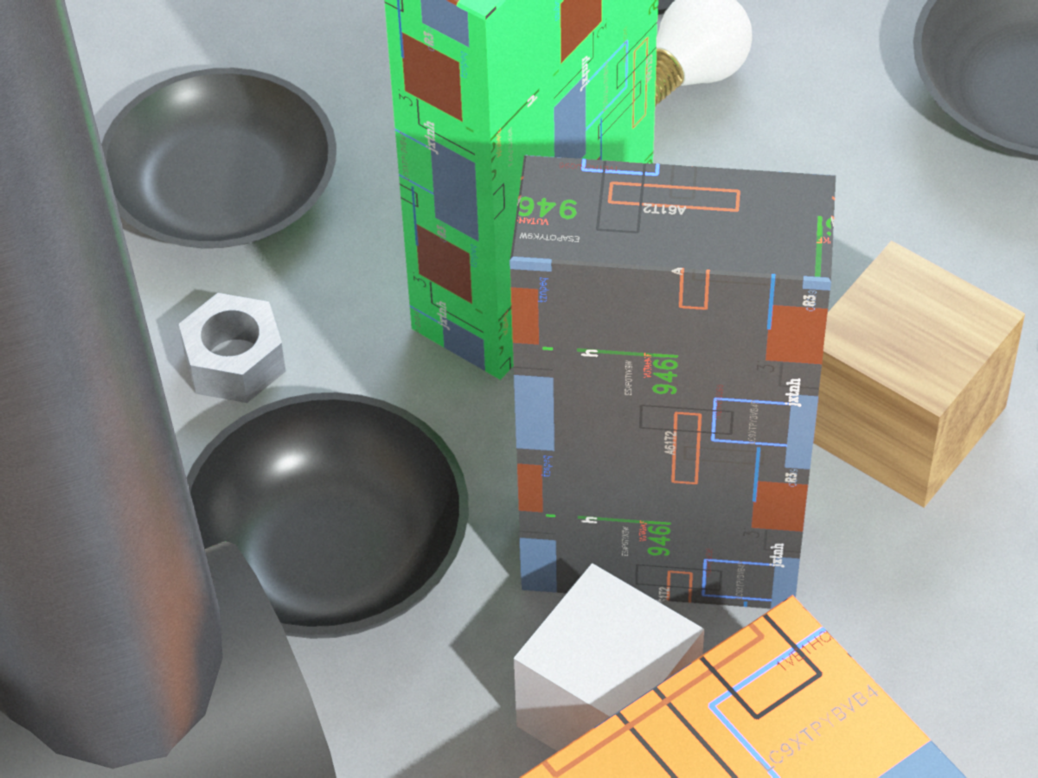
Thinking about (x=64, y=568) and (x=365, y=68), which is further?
(x=365, y=68)

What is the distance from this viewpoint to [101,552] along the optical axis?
60.8 centimetres

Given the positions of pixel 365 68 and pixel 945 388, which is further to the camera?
pixel 365 68

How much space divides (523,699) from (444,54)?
7.92 inches

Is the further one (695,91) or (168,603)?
(695,91)

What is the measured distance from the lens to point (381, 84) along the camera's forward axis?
105.7cm

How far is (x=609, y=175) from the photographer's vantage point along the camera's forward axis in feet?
2.625

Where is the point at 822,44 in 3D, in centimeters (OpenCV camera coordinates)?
(11.5, -13.1, 106.5)

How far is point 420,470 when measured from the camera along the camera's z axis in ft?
3.067

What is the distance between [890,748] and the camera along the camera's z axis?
0.816m

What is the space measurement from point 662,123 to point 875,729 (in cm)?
30.3

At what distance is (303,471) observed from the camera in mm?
945

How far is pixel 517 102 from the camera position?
2.872ft

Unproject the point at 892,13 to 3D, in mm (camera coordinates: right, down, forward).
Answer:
(143, -144, 1074)

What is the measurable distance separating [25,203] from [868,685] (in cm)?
37.0

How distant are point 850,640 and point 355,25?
325 mm

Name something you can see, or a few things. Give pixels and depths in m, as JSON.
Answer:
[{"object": "bowl", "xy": [334, 508], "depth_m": 0.939}]

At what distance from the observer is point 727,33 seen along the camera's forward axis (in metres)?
1.029
